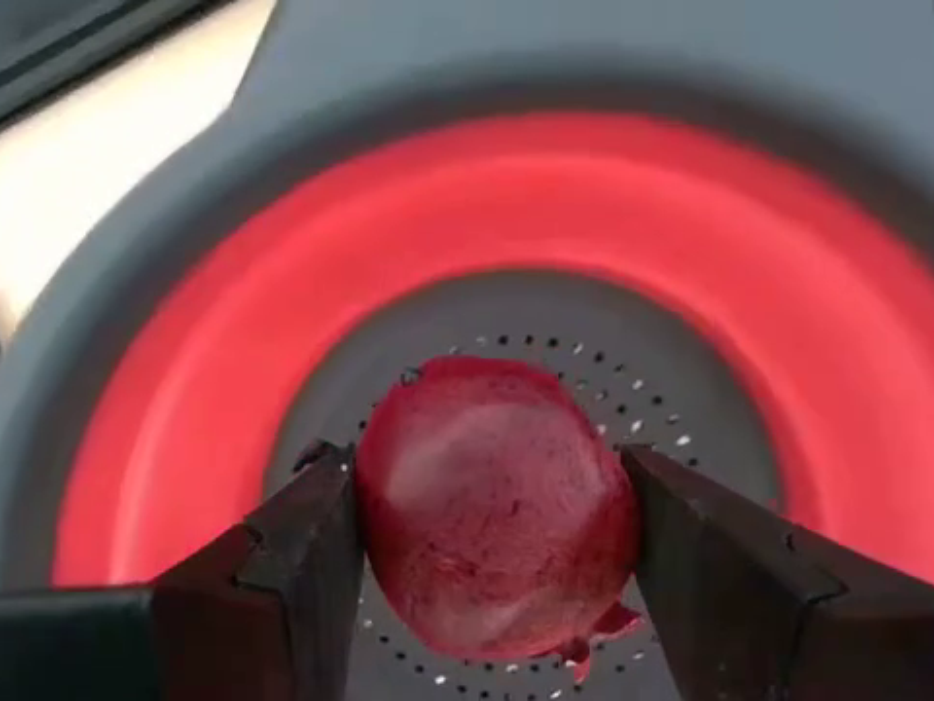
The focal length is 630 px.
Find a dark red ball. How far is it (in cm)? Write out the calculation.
Pixel: (491, 511)
Endpoints: (493, 661), (500, 359)
Size in pixels = sqrt((500 - 493)^2 + (661 - 359)^2) = 302 px
Physical size ≈ 4.2 cm
Depth = focal length * physical size / size in pixels = 630 * 4.2 / 302 = 8.8 cm
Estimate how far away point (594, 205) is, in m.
0.122
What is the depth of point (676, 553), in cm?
8.3
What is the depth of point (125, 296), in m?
0.099
